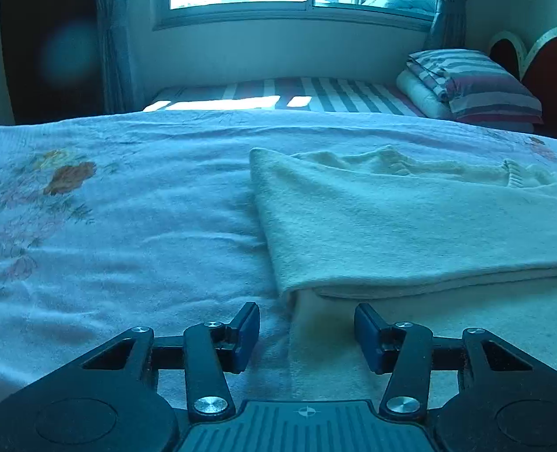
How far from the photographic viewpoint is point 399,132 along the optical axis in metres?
0.356

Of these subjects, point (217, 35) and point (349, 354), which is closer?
point (349, 354)

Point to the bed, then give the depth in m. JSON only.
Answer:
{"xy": [110, 236], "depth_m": 0.218}

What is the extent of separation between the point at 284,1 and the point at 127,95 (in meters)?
1.005

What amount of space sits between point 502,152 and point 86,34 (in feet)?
6.906

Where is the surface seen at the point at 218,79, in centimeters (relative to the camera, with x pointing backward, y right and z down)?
(-173.2, -35.7, -83.8)

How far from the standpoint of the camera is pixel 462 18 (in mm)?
1408

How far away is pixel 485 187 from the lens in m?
0.250

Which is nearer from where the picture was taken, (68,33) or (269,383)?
(269,383)

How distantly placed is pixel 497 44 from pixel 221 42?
1.625 meters

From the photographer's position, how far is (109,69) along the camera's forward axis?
149.7 cm

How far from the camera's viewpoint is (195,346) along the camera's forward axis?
9.1 cm

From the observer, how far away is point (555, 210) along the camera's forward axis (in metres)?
0.231

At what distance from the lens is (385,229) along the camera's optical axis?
0.200 meters

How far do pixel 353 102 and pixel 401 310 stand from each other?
1.408m

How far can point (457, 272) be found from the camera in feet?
0.556

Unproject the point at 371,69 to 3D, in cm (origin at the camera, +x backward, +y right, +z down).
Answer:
(-171.3, 52.7, -92.5)

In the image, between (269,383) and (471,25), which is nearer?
(269,383)
